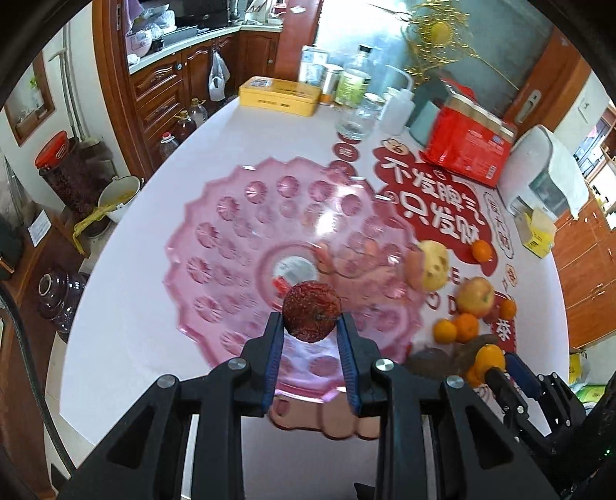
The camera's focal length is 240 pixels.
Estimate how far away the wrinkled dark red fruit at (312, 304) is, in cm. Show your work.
Real size ≈ 3.2 cm
Endpoints: (296, 337), (324, 283)
Apparent size = sqrt((324 - 296)^2 + (337 - 283)^2) = 61 px
Depth = focal length * real size / apparent size = 240 * 3.2 / 61 = 12.6 cm
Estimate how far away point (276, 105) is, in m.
0.46
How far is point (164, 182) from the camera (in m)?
0.32
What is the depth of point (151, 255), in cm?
26.4
